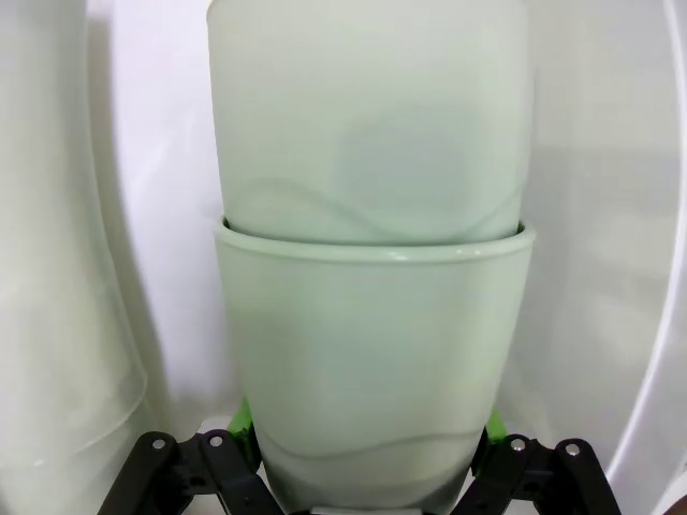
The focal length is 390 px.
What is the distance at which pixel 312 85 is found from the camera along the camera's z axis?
56 millimetres

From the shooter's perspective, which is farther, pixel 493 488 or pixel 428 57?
pixel 493 488

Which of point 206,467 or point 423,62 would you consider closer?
point 423,62

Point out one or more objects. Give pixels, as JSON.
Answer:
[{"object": "cups", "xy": [370, 323]}]

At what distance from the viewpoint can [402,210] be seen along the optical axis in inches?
2.48

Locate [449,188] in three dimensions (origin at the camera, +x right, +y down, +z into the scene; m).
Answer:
(0.018, -0.014, 0.062)

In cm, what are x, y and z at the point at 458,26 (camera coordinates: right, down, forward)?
(1.9, -3.9, 5.1)

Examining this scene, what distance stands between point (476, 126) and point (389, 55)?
0.02m

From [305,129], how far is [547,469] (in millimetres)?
101

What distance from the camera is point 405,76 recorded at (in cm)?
5.5

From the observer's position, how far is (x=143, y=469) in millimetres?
78

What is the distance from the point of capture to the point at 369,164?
61mm

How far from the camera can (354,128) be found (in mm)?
58

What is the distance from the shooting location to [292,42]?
0.178ft

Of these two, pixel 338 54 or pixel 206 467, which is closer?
pixel 338 54

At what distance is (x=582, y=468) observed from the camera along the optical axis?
0.254 feet

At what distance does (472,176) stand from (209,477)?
0.09m
